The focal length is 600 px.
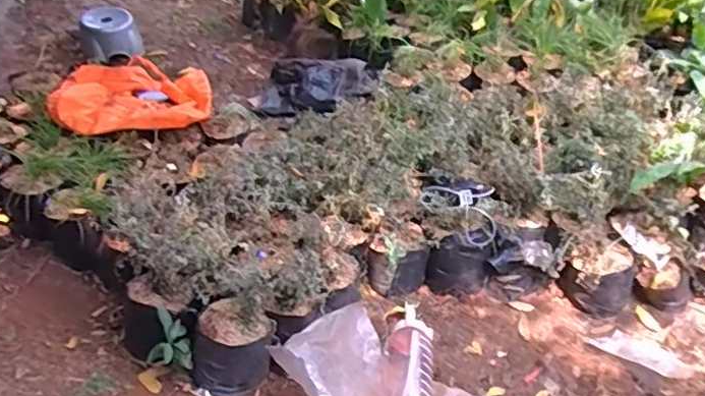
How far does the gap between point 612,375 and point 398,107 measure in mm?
903

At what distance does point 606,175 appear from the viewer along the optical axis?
1488 mm

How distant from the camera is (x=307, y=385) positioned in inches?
45.33

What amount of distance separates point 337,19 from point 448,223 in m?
1.18

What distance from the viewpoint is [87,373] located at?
3.782ft

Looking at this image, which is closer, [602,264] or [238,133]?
[602,264]

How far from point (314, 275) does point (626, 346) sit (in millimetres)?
780

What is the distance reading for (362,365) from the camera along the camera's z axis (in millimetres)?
1309

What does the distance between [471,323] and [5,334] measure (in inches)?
40.40

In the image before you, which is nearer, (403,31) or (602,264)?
(602,264)

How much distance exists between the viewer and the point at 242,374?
1231mm

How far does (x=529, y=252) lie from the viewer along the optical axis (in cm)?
152.5

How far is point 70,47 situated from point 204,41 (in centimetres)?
48.7

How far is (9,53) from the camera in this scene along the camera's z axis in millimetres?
2235

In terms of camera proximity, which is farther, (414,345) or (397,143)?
(397,143)

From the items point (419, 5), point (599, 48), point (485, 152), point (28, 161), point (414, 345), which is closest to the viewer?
point (414, 345)

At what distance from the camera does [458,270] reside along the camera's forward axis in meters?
1.50

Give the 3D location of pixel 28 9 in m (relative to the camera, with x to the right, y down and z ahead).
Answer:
(-1.257, -0.729, 2.393)

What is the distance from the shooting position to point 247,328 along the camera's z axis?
1.21 meters

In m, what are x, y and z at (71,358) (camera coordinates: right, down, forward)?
(-0.562, 0.322, 1.202)

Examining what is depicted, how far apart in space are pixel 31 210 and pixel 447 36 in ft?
5.07

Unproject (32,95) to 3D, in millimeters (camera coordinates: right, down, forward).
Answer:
(-931, -297, 1778)

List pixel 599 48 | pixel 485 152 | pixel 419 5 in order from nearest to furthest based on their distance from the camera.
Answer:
pixel 485 152 → pixel 599 48 → pixel 419 5
